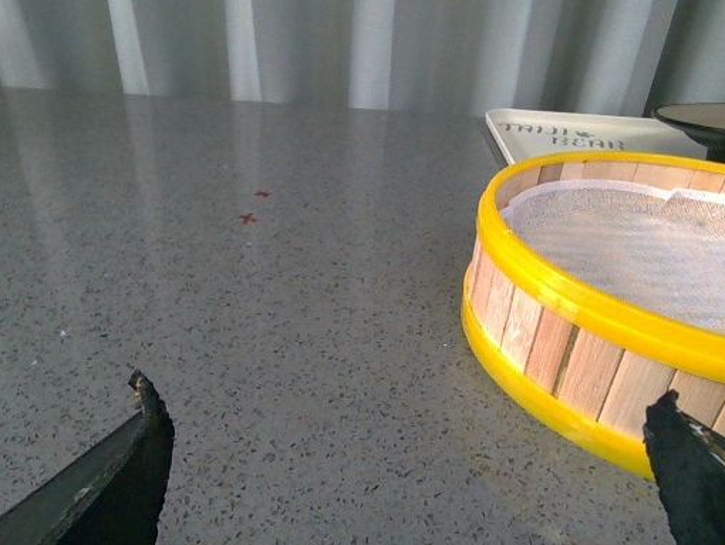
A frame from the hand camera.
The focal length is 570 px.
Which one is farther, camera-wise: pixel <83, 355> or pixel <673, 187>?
pixel <673, 187>
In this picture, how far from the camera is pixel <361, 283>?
34.3 centimeters
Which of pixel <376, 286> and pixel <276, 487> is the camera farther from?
pixel <376, 286>
